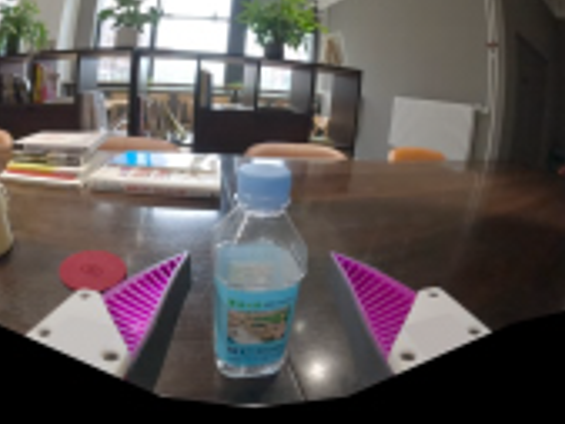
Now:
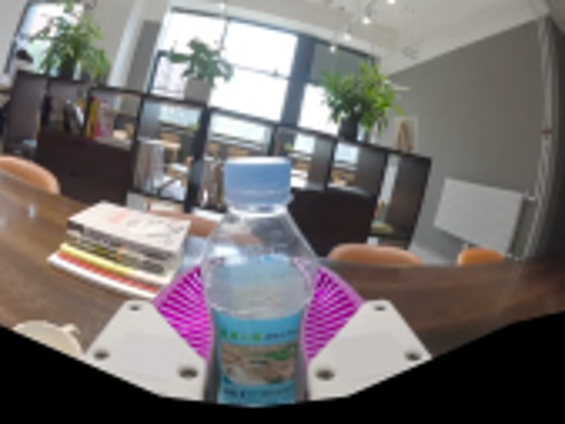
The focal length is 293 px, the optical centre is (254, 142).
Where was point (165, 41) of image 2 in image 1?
[104, 5]
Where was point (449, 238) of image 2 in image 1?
hidden
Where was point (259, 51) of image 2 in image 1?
out of view
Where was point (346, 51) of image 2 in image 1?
out of view
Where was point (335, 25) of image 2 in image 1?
out of view
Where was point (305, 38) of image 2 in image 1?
out of view
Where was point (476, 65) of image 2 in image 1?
out of view
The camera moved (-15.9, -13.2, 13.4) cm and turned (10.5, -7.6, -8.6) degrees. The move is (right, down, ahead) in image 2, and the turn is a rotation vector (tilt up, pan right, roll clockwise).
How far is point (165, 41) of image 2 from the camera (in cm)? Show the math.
In image 1: (104, 5)
Lens distortion: too large to triangulate
Depth ~ 627.8 cm
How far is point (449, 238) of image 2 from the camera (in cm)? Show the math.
In image 1: hidden, so can't triangulate
Depth ~ 317.3 cm
